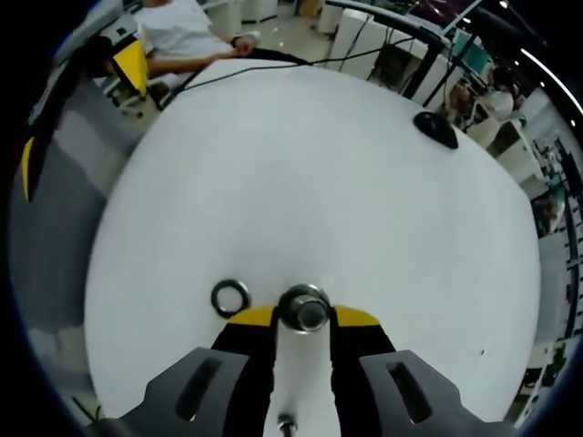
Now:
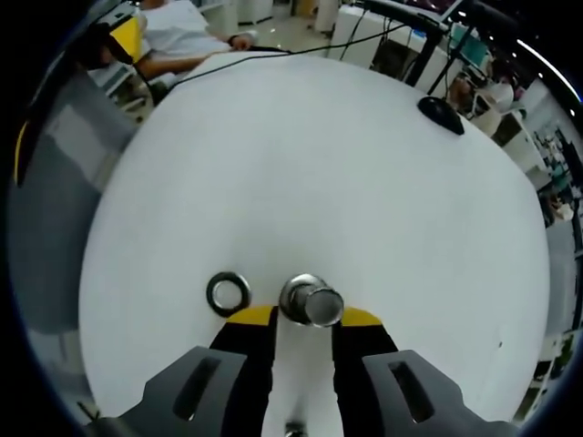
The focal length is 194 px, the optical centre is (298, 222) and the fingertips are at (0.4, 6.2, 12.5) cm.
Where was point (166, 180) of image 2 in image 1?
[172, 190]
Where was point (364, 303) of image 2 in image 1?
[361, 304]
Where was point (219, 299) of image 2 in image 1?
[222, 303]
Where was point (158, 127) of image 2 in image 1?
[162, 135]
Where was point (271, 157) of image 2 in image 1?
[272, 172]
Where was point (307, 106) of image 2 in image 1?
[307, 121]
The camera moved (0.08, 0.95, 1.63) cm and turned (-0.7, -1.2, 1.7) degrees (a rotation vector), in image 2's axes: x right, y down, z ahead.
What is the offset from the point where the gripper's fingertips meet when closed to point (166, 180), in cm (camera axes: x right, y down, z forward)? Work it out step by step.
In image 1: (172, 190)
Lens distortion: too large to triangulate
Estimated depth ≈ 15.5 cm
Right of the camera ≈ -12.9 cm
Down from the camera ≈ -4.1 cm
Offset = (right, down, depth) − fingertips = (-12.9, -4.1, 15.5) − (0.4, 6.2, 12.5) = (-13.3, -10.3, 3.0) cm
Between the fingers? no
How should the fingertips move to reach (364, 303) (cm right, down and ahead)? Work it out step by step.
In image 1: (361, 304)
Lens distortion: small
Corrected for the turn = (361, 304) rotated by (0.7, 1.2, -1.7) degrees = (368, 300)
Parallax in x = 368 − 364 = 4 px, too small to triangulate
Estimated depth ≈ 13.4 cm
Right of the camera ≈ 5.2 cm
Down from the camera ≈ 6.3 cm
Offset = (right, down, depth) − fingertips = (5.2, 6.3, 13.4) − (0.4, 6.2, 12.5) = (4.8, 0.1, 0.9) cm
Between the fingers? maybe
